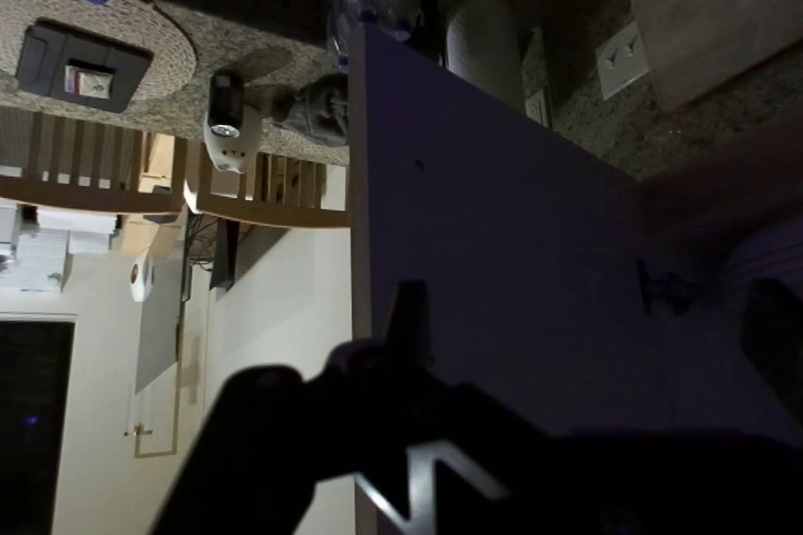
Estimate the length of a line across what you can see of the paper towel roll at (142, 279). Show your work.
Real span ≈ 27.6 cm
Endpoints: (142, 254), (142, 301)
Apparent span = 301 − 254 = 47 px
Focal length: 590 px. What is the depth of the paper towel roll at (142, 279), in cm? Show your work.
Depth = focal length × real span ÷ apparent span = 590 × 27.6 ÷ 47 = 346.5 cm
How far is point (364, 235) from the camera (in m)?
0.337
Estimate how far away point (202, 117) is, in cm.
129.3
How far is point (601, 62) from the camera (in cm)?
110.3
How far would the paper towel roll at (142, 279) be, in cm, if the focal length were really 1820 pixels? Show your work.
Depth = focal length × real span ÷ apparent span = 1820 × 27.6 ÷ 47 = 1068.8 cm
